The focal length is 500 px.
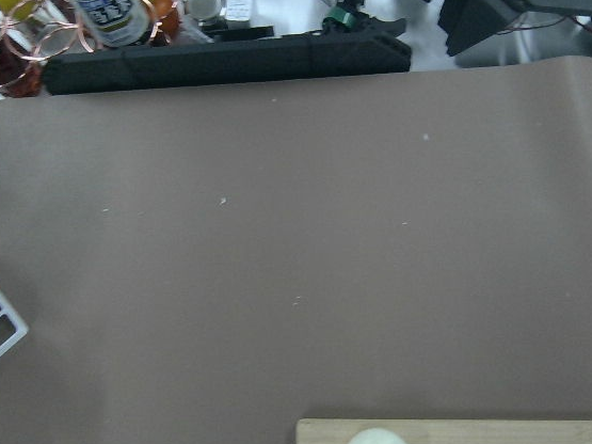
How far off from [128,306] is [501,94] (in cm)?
42.2

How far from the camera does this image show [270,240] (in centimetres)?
47.9

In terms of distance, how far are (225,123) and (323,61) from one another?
12.0 centimetres

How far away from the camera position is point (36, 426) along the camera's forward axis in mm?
443

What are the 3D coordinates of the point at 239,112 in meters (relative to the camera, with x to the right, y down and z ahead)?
(-0.059, -0.113, 0.519)

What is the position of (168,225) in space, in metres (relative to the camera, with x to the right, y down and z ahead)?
(-0.126, 0.004, 0.491)

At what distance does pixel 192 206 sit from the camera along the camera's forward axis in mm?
495

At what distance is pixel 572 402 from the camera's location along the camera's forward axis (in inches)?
16.25

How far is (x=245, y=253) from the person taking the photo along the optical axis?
477 millimetres

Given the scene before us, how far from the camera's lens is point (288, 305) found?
0.460 meters

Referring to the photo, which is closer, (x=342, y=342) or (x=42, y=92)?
(x=342, y=342)

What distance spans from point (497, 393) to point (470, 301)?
0.081 m

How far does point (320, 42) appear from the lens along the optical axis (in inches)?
19.37

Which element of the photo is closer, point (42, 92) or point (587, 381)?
point (587, 381)

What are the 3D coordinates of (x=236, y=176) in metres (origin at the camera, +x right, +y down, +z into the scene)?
(-0.060, -0.045, 0.500)

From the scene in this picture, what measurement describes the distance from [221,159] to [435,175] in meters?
0.214

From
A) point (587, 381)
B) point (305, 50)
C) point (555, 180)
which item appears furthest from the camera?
point (305, 50)

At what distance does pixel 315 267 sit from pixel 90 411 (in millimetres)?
239

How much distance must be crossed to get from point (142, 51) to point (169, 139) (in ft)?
0.292

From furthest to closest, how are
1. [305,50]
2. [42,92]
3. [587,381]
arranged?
[42,92]
[305,50]
[587,381]

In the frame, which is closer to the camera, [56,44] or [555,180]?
[555,180]

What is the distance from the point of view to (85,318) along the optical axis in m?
0.471

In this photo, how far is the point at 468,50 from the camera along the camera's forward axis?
1.853 ft
